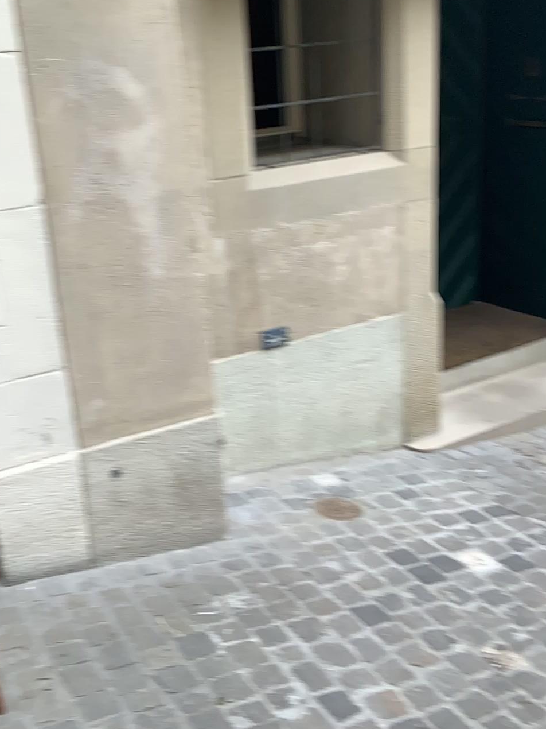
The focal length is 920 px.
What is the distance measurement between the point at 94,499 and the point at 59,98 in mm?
1195

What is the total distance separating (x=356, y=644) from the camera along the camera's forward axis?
258cm

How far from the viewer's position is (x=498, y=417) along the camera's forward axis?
4328 millimetres

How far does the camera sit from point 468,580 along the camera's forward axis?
117 inches

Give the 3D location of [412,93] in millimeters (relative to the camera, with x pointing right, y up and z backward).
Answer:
(563, 1088, -3639)

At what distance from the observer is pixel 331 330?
3.73 meters

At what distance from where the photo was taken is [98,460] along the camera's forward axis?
279cm

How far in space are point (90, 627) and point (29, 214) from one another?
1147mm

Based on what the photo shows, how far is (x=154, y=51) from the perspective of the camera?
9.15 ft

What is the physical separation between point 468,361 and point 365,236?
4.00ft

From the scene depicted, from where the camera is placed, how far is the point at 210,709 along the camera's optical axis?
2.28 m

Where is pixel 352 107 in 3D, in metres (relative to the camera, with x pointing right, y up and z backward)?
(0.32, 1.03, -3.62)

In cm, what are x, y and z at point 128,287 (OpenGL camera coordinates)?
(-43, 23, -271)

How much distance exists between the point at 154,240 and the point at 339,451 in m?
1.51

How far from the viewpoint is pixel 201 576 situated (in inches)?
112

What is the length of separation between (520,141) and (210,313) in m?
2.29

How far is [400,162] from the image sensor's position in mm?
3654
